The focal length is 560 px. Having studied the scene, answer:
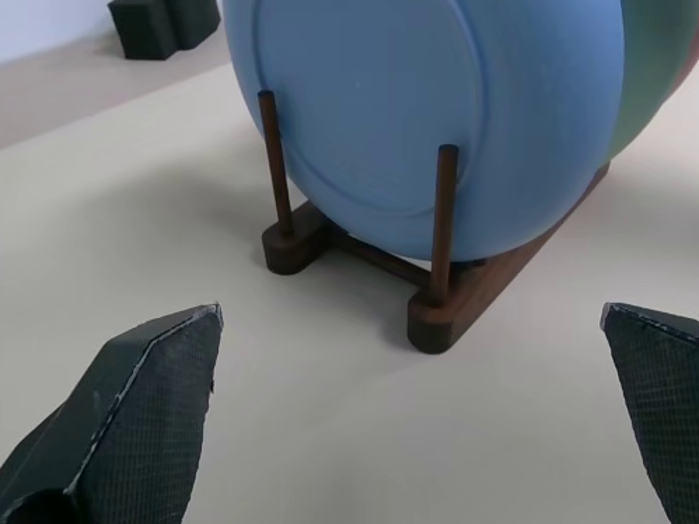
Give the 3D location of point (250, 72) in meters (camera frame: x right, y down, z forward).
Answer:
(-0.046, -0.088, 0.258)

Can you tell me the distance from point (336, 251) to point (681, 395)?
237 millimetres

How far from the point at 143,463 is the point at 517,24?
15.8 centimetres

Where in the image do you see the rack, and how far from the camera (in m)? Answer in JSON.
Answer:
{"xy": [460, 307], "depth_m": 0.245}

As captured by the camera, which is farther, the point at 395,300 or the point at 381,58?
the point at 395,300

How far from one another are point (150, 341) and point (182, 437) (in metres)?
0.017

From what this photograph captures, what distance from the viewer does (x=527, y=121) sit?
7.26 inches

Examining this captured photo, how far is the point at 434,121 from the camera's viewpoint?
0.671ft

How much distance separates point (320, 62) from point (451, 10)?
0.068m

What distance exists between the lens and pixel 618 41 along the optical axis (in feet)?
0.557

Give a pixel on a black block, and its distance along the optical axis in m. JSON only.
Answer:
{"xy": [165, 7], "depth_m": 0.565}

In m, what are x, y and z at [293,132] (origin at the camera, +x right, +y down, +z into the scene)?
(-0.026, -0.061, 0.263)

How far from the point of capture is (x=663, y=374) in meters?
0.082

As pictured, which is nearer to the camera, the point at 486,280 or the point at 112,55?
the point at 486,280

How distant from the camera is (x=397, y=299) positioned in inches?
10.75

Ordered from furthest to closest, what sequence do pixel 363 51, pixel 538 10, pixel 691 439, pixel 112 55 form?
1. pixel 112 55
2. pixel 363 51
3. pixel 538 10
4. pixel 691 439

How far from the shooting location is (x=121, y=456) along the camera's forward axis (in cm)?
6.4

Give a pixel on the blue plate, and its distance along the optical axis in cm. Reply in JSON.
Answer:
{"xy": [418, 76], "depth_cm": 19.9}

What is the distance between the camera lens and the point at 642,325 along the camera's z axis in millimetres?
87

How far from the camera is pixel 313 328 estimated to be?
10.13 inches
